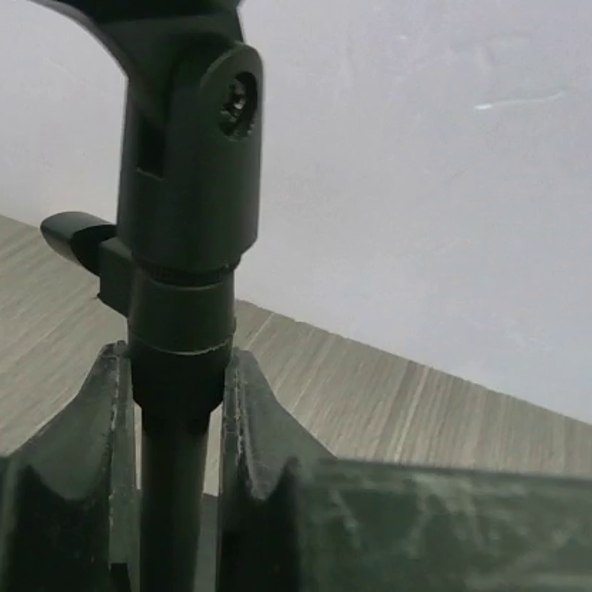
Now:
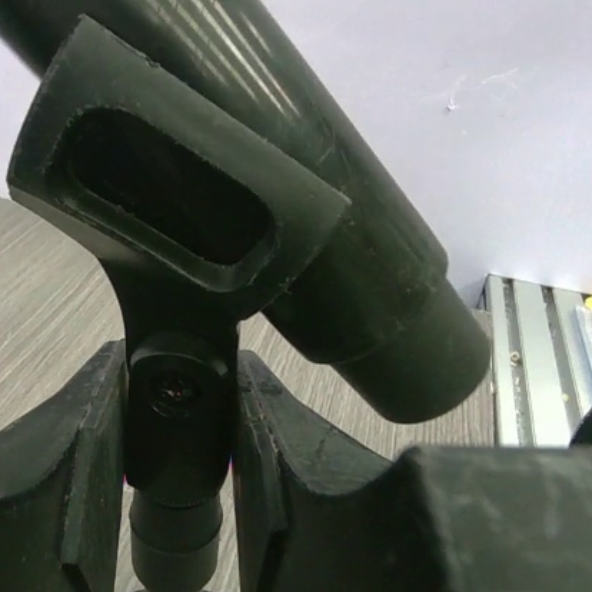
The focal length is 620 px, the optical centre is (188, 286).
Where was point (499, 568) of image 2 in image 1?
on the gripper
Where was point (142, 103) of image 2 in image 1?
moved
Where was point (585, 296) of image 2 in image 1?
out of view
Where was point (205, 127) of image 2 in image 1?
moved
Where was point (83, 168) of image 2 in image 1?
moved
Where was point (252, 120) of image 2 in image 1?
moved
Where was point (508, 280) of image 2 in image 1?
out of view
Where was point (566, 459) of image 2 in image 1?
on the gripper
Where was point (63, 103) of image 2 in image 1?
moved
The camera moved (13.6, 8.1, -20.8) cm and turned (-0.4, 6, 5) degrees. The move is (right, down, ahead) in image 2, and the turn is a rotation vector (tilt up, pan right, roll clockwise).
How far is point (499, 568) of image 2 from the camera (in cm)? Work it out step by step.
Same point in image 1: it moves with the camera, so can't triangulate
Depth by eye ~ 3.0 cm
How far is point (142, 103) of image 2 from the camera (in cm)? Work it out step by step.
Same point in image 1: it moved, so can't triangulate
Depth by eye ~ 8.4 cm
